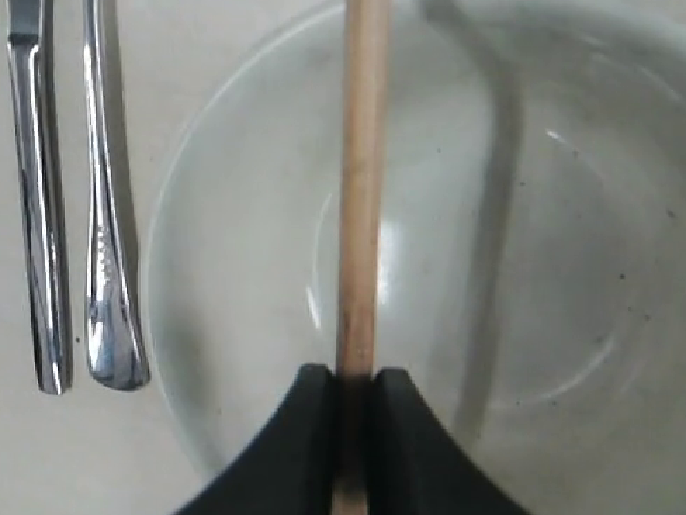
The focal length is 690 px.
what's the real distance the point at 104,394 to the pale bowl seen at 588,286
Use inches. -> 6.0
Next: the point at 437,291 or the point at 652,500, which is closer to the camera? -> point at 652,500
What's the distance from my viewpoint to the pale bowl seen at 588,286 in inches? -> 6.4
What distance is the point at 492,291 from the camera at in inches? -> 6.6
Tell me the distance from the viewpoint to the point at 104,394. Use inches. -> 8.8
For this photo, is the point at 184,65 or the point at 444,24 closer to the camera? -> point at 444,24
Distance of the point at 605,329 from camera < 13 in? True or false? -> true
